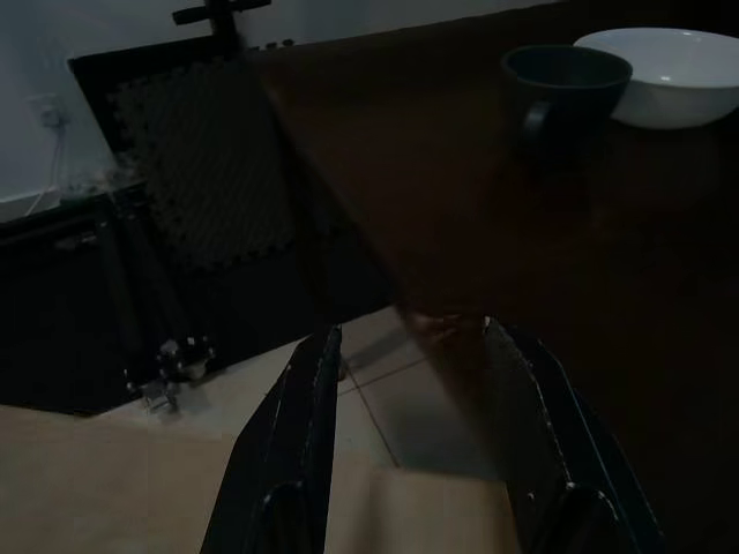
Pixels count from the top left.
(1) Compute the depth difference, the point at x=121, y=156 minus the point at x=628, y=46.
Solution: around 32.2 inches
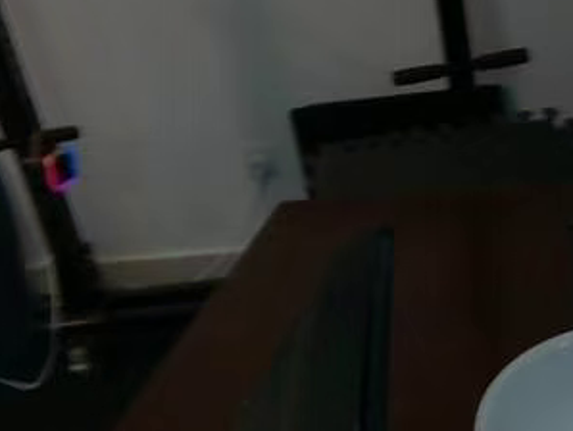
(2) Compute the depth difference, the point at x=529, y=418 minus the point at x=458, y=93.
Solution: around -36.0 inches
